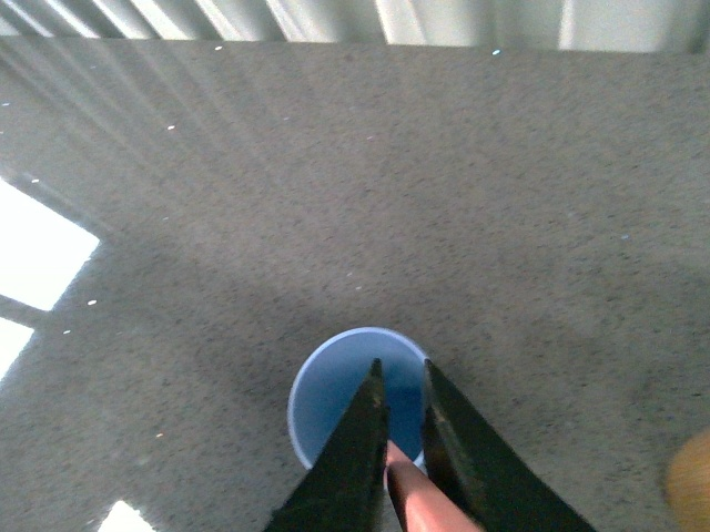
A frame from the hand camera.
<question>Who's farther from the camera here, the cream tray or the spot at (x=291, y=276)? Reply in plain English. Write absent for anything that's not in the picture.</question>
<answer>absent</answer>
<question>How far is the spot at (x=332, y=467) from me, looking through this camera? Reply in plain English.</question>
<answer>The spot at (x=332, y=467) has a depth from the camera of 2.6 in.</answer>
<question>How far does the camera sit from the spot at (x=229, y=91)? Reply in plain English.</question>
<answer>From the viewpoint of this photo, the spot at (x=229, y=91) is 23.1 in away.</answer>
